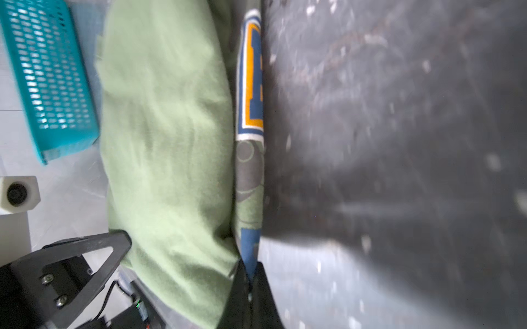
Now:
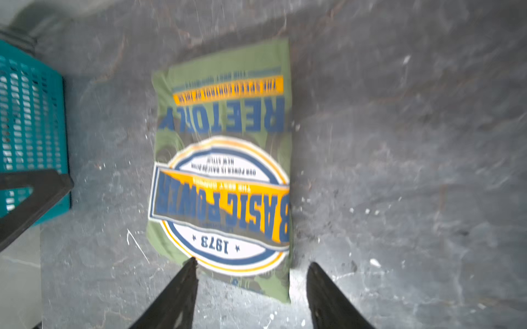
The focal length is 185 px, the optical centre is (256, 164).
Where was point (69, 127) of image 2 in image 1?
[82, 51]
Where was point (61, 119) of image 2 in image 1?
[74, 45]
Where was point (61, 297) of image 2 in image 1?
hidden
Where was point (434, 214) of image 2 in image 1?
out of view
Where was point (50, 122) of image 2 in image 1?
[63, 46]
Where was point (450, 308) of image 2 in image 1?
out of view
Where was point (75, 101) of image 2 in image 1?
[77, 20]
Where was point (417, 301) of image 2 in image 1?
out of view
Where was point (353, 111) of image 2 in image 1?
out of view
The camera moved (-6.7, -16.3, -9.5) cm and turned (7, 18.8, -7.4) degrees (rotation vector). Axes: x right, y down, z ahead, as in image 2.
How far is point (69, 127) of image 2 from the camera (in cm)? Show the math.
Match in image 1: (82, 51)
Lens distortion: small, but non-square pixels can throw off triangulation
Depth by eye ≈ 37.8 cm
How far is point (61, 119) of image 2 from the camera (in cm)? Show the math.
Match in image 1: (74, 45)
Lens distortion: small, but non-square pixels can throw off triangulation
Depth by eye ≈ 37.2 cm
